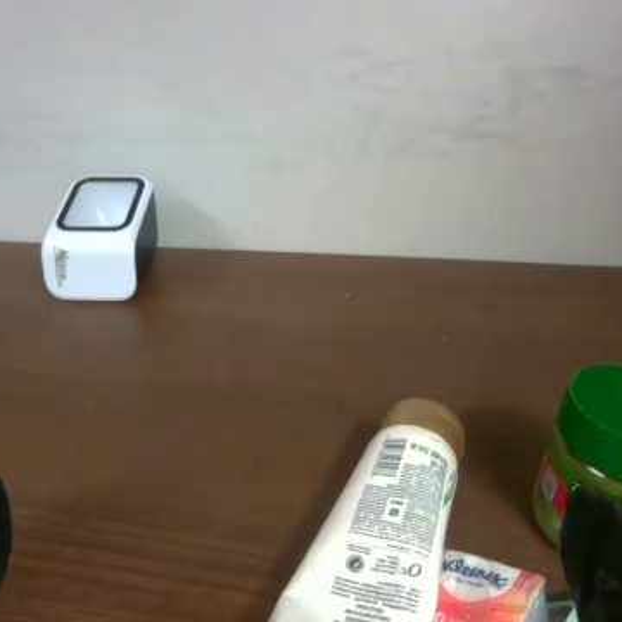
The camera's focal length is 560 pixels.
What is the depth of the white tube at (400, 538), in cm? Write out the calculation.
Real size ≈ 5.3 cm
Opposite edges: (337, 502), (440, 562)
Apparent size = √((440 - 337)² + (562 - 502)²) = 119 px
Distance = focal length · real size / apparent size = 560 · 5.3 / 119 = 24.9 cm
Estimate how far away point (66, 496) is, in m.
0.326
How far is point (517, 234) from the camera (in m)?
0.592
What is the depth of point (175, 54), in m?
0.550
